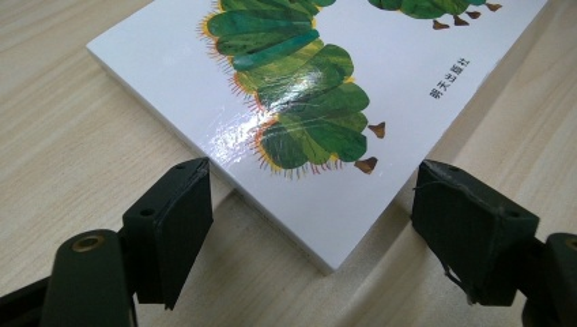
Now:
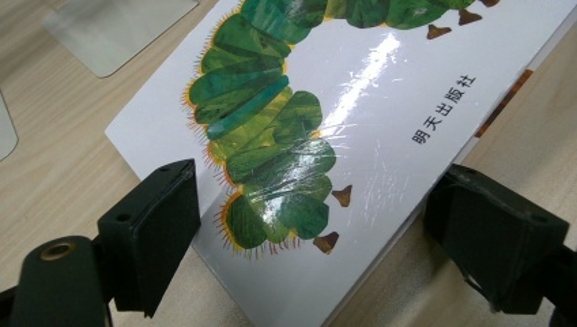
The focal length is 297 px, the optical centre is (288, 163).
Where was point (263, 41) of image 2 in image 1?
out of view
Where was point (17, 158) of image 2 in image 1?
out of view
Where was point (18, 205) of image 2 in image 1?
out of view
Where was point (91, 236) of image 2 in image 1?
[54, 170]
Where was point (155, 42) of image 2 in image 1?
out of view
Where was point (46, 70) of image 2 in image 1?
out of view
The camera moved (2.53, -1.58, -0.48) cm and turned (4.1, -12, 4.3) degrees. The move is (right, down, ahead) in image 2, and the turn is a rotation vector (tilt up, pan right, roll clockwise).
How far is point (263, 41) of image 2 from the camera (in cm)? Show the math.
In image 1: out of view, so can't triangulate
Estimated depth ≈ 11.3 cm
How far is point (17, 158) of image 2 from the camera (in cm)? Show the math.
In image 1: out of view, so can't triangulate
Estimated depth ≈ 17.3 cm
